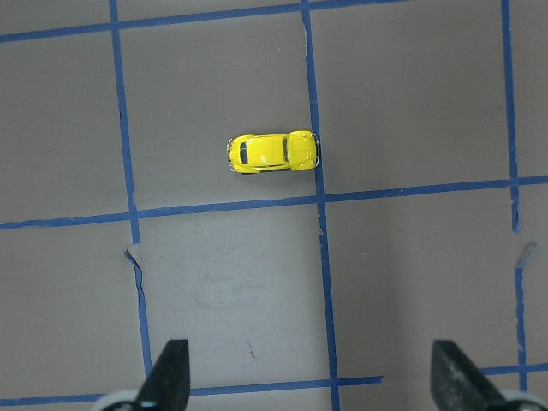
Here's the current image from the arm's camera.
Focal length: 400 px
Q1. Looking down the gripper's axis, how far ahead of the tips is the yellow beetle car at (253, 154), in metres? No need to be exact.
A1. 0.31 metres

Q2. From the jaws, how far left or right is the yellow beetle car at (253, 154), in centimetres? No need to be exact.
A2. Left 4 centimetres

